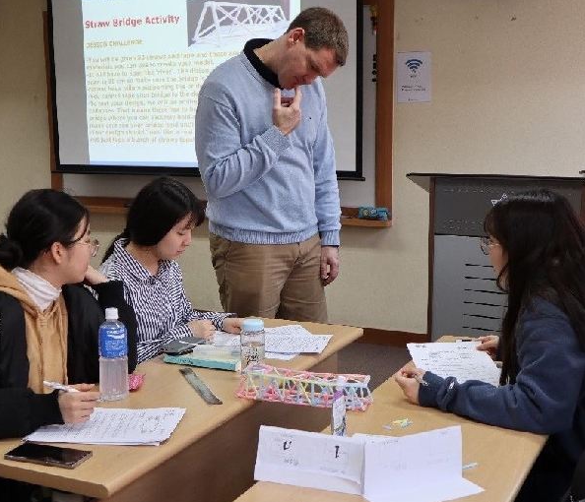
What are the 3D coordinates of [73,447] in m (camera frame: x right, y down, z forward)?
(-0.42, 0.38, 1.44)

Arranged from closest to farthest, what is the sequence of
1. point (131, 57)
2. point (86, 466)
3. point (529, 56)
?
1. point (86, 466)
2. point (529, 56)
3. point (131, 57)

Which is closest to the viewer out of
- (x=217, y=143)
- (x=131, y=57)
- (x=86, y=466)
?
(x=86, y=466)

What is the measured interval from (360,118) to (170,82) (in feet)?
4.15

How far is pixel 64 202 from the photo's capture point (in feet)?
5.88

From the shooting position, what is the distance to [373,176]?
4297 millimetres

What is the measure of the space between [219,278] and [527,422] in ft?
4.49

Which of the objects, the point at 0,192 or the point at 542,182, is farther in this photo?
the point at 0,192

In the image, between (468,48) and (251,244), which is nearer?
(251,244)

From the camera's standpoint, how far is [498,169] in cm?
404

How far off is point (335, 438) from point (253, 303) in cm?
127

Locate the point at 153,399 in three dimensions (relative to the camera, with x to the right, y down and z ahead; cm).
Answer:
(-32, 34, 171)

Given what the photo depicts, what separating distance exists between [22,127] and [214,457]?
4150 millimetres

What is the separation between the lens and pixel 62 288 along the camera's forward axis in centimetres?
185

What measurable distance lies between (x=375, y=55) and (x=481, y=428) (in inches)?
117

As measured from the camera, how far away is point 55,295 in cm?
176

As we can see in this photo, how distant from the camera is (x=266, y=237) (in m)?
2.49

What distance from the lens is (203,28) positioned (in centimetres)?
447

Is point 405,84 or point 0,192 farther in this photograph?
point 0,192

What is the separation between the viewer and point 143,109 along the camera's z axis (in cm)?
474

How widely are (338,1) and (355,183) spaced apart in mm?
1021

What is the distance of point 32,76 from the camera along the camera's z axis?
17.0 ft

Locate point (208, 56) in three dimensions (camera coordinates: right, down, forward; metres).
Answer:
(-0.51, -1.17, 4.49)
